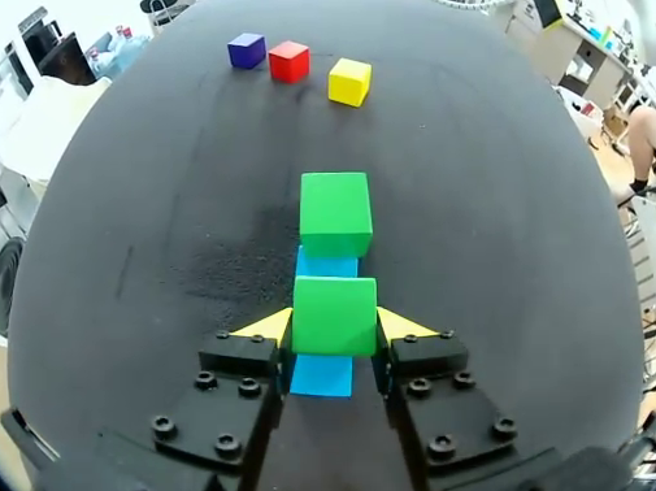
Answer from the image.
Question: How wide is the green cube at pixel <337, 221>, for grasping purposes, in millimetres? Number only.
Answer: 30

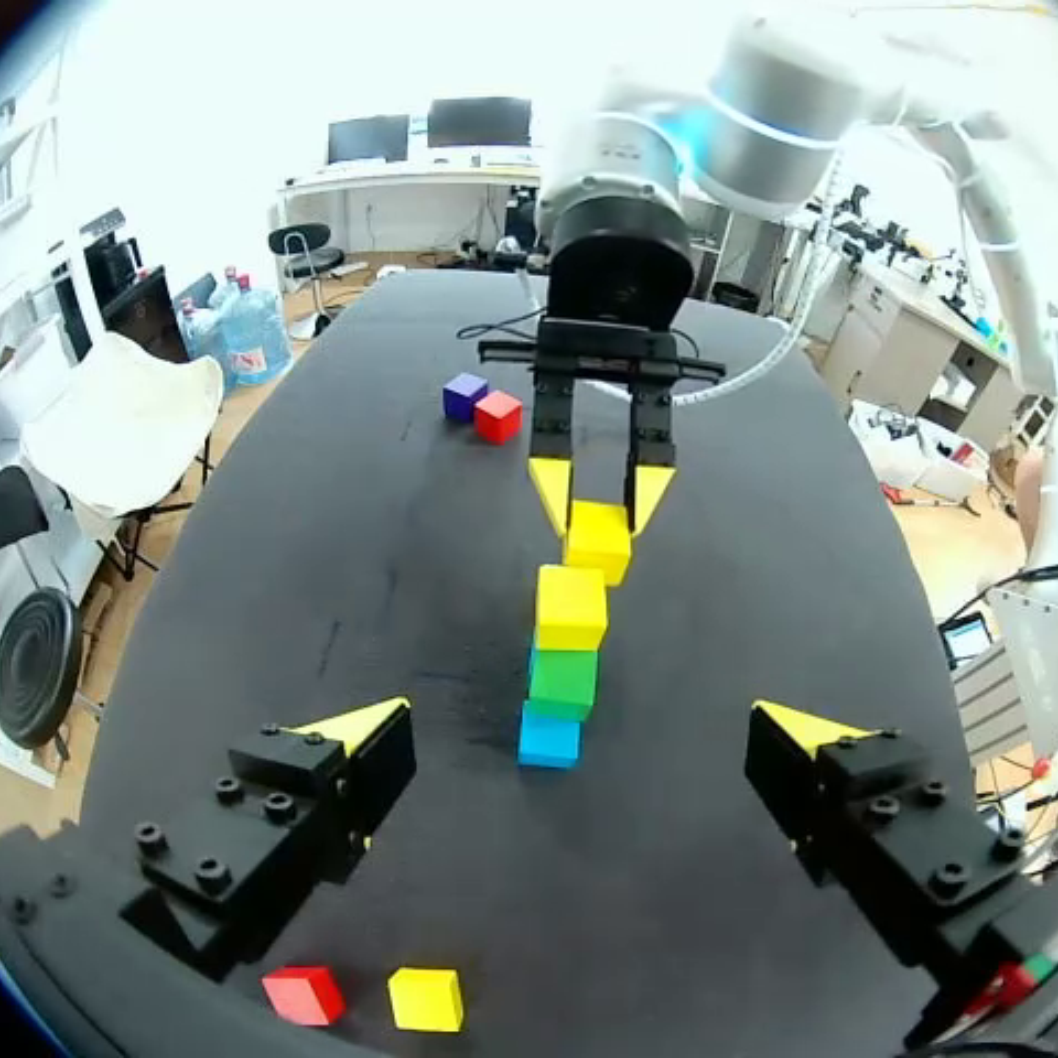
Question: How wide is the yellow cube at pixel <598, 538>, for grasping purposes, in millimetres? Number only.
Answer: 31

